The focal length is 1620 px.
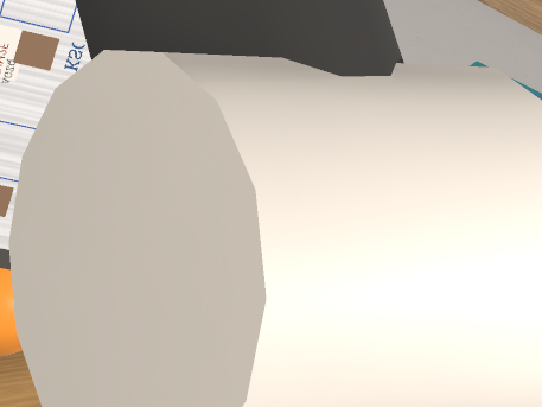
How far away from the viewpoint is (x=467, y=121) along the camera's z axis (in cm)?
36.8

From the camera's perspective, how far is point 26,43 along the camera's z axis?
2.479 feet

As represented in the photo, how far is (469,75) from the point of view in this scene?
0.392m

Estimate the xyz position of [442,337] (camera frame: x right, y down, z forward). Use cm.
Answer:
(3.7, 2.9, 35.0)

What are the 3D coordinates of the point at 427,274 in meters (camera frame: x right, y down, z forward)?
(0.033, 0.015, 0.342)

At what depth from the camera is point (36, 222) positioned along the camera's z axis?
376 millimetres

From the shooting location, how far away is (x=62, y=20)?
2.473 ft

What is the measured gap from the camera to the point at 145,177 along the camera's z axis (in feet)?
1.125

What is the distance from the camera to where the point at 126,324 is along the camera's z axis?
34.9 cm

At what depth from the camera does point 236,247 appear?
32.0 cm

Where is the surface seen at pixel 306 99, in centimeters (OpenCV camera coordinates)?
(0.8, -2.2, 34.1)

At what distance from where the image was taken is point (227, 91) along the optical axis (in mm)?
330
